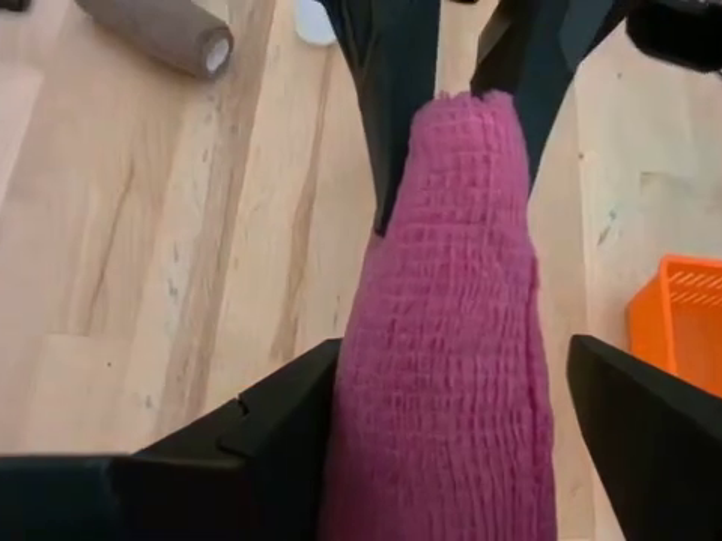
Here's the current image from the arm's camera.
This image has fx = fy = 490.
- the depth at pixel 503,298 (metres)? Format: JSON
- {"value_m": 0.069}
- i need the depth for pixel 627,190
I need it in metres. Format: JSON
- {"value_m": 0.336}
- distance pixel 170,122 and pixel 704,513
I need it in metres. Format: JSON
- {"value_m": 0.352}
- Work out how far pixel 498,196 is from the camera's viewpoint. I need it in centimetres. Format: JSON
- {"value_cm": 7.1}
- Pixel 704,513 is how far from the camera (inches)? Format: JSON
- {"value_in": 2.3}
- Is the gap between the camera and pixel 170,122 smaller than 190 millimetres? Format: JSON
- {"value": false}
